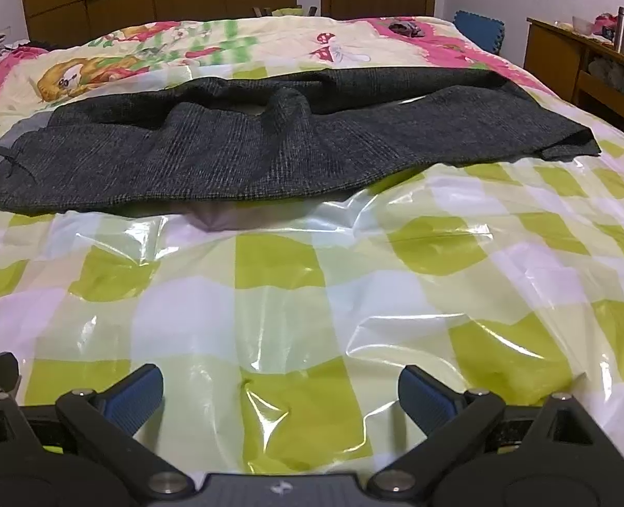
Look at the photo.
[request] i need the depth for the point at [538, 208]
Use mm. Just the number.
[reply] 294
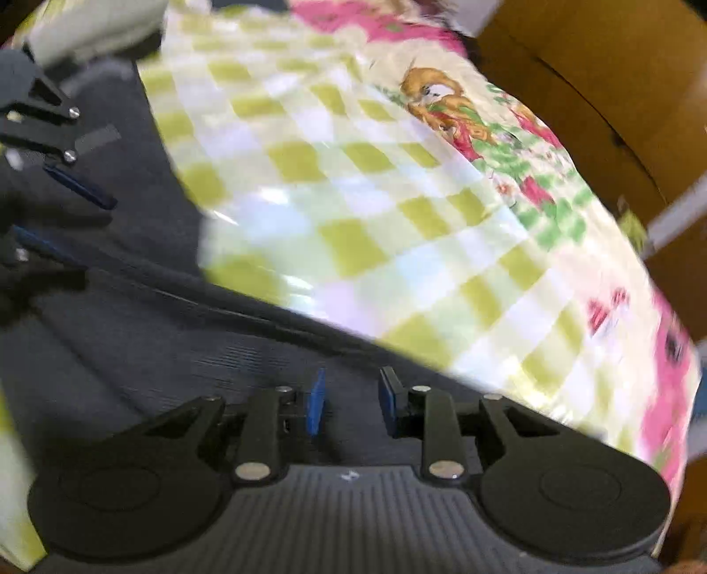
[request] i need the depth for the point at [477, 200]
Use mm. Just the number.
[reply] 433
